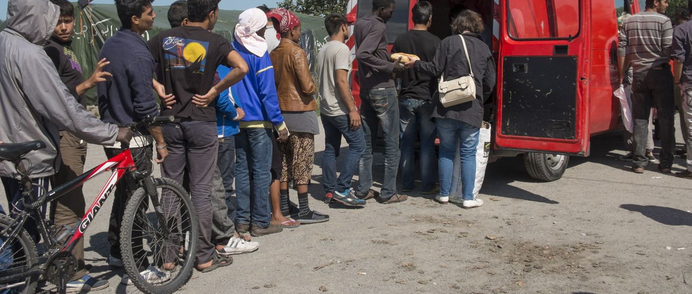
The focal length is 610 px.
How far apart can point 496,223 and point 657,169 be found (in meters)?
3.16

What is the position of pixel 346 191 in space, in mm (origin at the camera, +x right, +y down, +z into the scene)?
(2, 426, 5908)

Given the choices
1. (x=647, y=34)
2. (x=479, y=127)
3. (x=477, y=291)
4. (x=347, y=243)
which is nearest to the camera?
(x=477, y=291)

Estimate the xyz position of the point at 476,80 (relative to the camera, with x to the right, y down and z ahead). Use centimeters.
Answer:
(119, -61, 565)

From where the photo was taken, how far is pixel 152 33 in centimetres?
1333

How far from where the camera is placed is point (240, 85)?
4719 millimetres

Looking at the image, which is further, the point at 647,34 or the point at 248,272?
the point at 647,34

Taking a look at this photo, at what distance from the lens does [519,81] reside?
19.0 ft

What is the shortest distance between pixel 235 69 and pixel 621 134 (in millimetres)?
8117

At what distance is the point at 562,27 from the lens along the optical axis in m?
6.22

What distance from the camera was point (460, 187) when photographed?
6.03 meters

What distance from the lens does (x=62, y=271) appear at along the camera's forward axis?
11.1 feet

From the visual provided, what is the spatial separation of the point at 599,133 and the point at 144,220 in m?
5.40

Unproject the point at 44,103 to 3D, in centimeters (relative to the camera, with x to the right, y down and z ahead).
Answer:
(-170, -24, 337)

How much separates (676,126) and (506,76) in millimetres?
6873

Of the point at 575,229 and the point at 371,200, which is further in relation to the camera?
the point at 371,200

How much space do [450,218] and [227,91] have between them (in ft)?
7.76

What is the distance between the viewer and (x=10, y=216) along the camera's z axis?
10.8 feet

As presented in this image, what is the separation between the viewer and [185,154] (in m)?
4.16

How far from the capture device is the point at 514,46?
19.0 ft

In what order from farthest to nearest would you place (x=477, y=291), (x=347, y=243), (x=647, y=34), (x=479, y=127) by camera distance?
(x=647, y=34) > (x=479, y=127) > (x=347, y=243) > (x=477, y=291)

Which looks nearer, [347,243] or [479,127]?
[347,243]

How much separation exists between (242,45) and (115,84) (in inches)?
43.6
